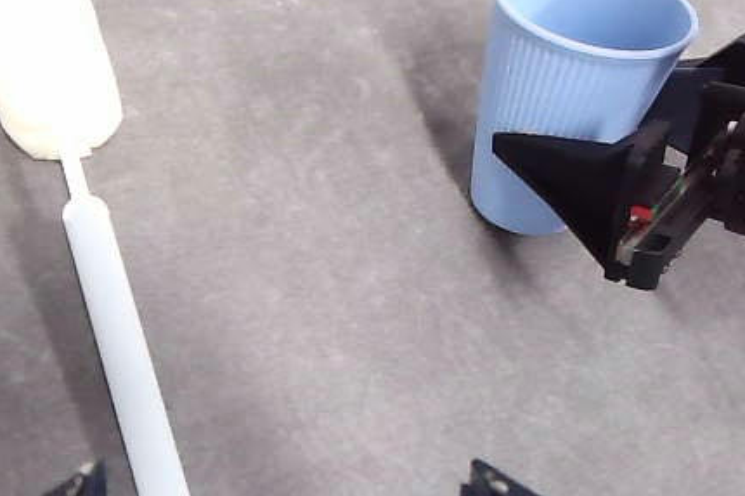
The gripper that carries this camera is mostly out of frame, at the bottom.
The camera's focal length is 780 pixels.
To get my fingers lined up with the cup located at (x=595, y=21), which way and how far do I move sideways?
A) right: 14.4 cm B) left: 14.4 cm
A)
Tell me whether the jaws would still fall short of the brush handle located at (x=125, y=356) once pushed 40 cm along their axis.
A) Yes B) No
B)
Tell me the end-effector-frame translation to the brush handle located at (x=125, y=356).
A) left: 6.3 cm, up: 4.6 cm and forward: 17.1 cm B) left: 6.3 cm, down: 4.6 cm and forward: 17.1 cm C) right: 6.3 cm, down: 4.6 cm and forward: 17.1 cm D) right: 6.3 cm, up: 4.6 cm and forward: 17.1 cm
B)
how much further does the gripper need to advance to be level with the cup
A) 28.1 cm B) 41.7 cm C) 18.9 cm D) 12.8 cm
A)
